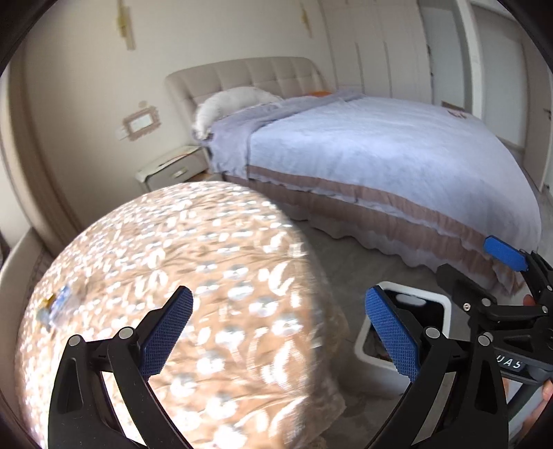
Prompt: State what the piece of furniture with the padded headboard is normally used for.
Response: Sleeping or resting.

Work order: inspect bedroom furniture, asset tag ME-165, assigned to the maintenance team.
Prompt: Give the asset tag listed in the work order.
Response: The asset tag is ME-165.

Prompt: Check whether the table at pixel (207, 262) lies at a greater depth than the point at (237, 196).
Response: No.

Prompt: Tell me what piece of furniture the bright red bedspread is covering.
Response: A bed, but the bedspread is pale lavender-blue.

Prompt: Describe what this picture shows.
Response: A black gripper with blue finger pads reaches into a bedroom with a cloth-covered table, a made bed, a nightstand and a white plastic container on the floor.

